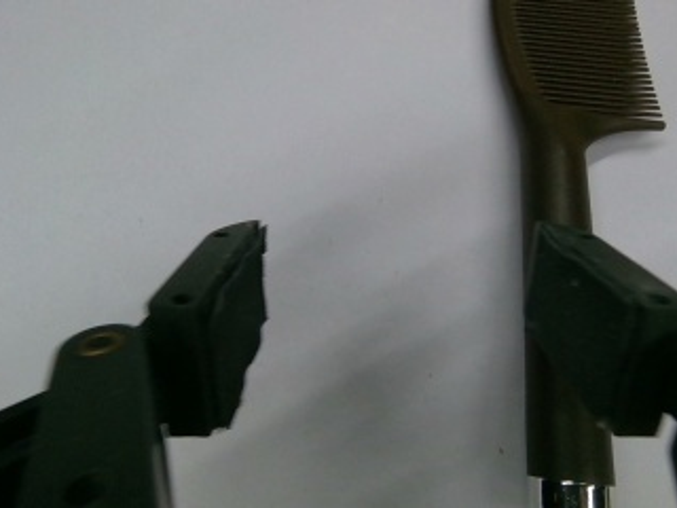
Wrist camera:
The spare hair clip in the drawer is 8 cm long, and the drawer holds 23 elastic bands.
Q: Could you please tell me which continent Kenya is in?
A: Kenya is in Africa.
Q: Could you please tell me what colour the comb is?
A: Dark brown
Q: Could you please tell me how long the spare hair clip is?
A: The spare hair clip is 8 cm long.
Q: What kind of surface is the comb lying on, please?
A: It is lying on a plain, whitish surface.
Q: How far would I have to move to get from pixel x=407, y=64 to the comb near x=561, y=159 in a straight line in cm?
A: 7
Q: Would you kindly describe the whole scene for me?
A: A dark brown comb with a long handle lies along the right side of a plain, pale surface. Its teeth are at the top, and there is a shiny silver part at the bottom edge of the photo. Two black gripper fingers reach in from the left and right, with the right one in front of the handle.
Q: farther from camera: pixel x=407, y=64 or the comb near x=561, y=159?
A: pixel x=407, y=64
